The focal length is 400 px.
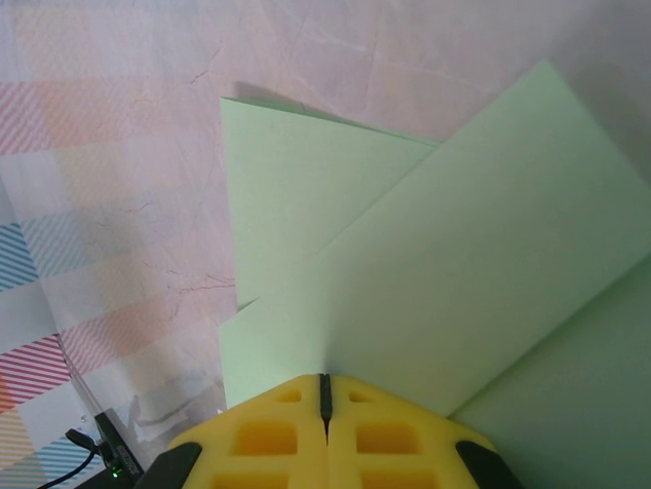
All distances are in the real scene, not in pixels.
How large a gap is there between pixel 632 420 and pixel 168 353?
0.582 feet

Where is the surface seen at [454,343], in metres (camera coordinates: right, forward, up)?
(0.021, 0.065, -0.016)

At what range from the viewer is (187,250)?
132 mm

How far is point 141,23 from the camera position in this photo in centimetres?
10.8

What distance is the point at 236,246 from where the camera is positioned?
0.107 meters

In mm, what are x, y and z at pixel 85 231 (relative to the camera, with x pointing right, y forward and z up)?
(-141, 233, 8)

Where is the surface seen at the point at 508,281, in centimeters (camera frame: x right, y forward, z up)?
(2.5, 5.5, -0.5)

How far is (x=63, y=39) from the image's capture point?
159mm

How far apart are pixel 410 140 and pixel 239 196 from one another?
52mm

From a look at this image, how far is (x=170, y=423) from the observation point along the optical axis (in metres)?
0.226

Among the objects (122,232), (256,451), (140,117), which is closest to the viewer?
(256,451)

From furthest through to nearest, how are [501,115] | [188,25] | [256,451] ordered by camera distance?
[188,25] > [256,451] > [501,115]

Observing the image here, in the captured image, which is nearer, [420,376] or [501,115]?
[501,115]

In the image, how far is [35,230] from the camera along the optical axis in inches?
15.58

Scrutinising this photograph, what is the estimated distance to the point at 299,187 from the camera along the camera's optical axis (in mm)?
81

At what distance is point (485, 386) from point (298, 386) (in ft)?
0.121

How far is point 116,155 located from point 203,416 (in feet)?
0.378

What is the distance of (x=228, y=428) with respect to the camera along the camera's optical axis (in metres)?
0.067

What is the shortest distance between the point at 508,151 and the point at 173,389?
7.81 inches

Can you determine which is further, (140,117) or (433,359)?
(140,117)

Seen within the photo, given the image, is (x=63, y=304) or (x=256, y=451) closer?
(x=256, y=451)

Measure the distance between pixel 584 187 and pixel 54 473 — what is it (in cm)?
82.4

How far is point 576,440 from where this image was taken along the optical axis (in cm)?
5.5
